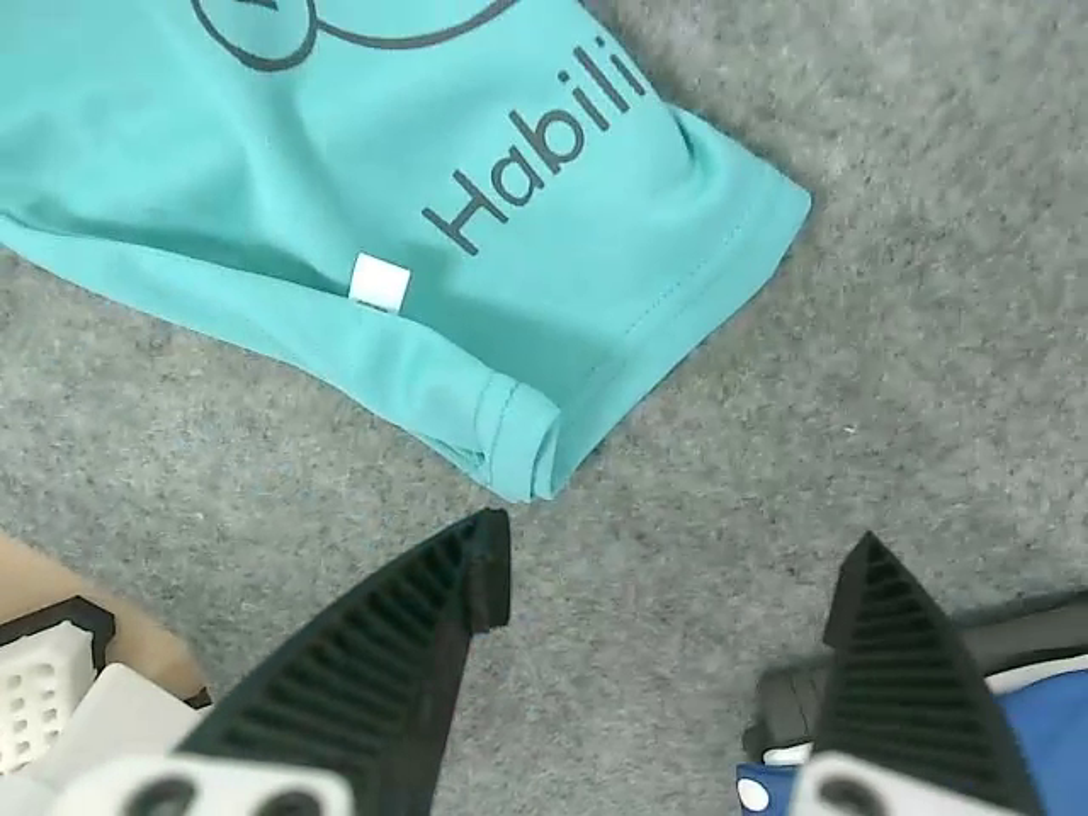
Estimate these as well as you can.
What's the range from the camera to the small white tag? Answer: 19.9 centimeters.
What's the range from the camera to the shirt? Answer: 19.7 centimeters.
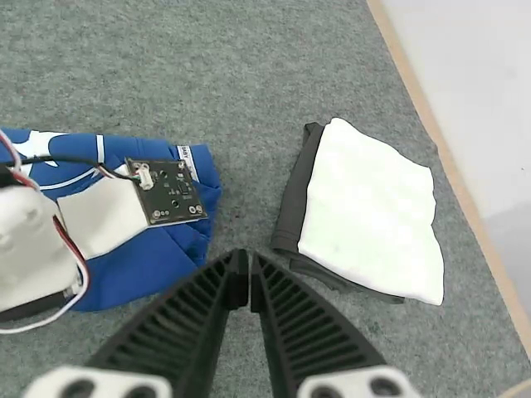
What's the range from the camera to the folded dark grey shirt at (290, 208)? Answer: 36.7 centimeters.
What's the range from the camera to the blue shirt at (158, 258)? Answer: 28.7 centimeters.
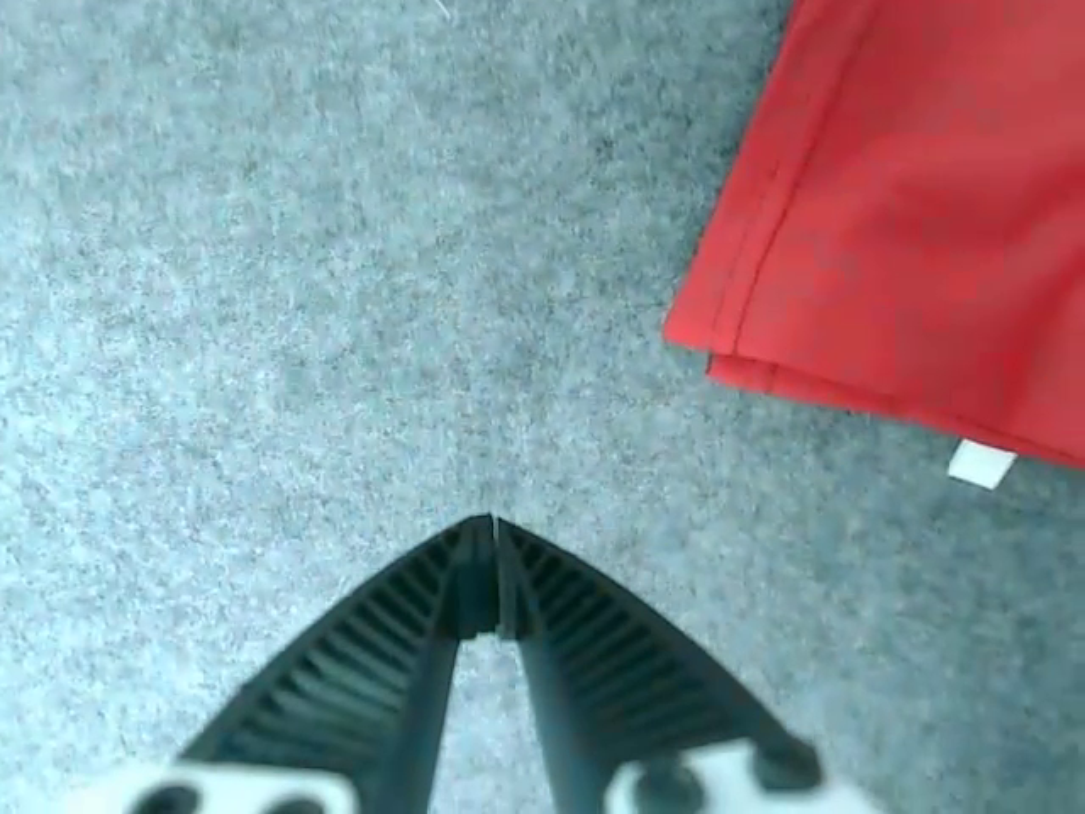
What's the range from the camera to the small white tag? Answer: 22.2 centimeters.
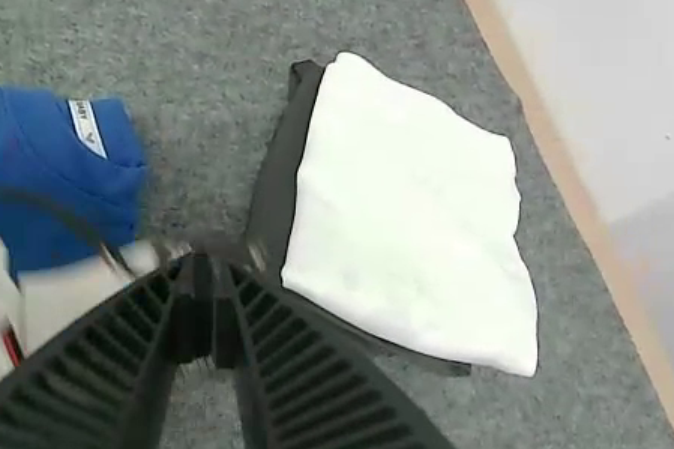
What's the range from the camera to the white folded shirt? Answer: 39.1 centimeters.
